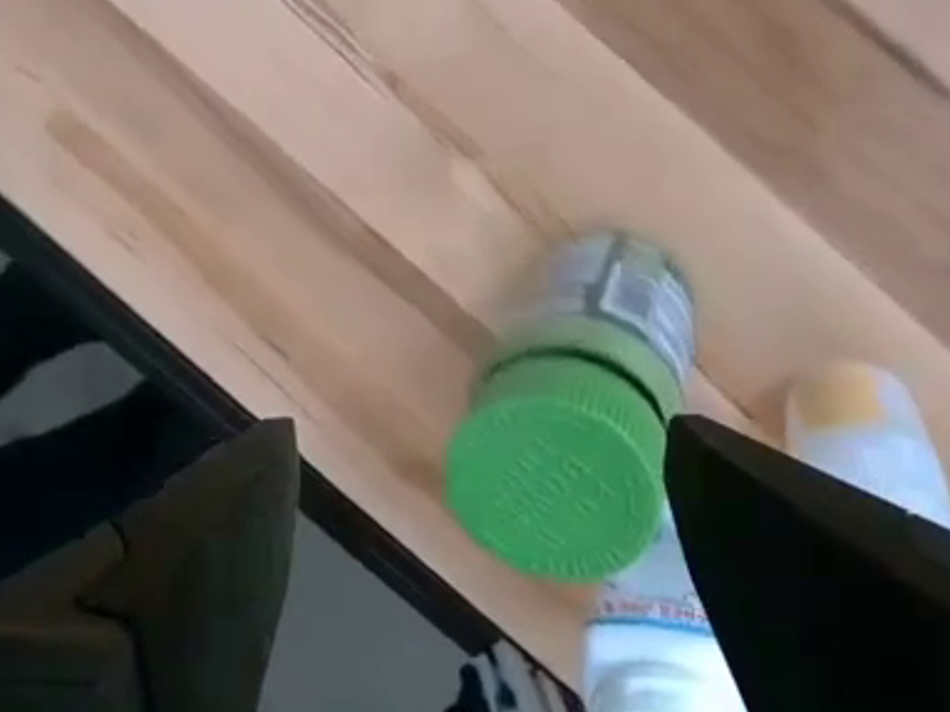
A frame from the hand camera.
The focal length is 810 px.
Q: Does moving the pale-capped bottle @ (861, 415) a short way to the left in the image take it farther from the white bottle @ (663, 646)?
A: No
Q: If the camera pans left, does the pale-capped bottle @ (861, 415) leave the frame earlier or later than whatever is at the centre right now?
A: Earlier
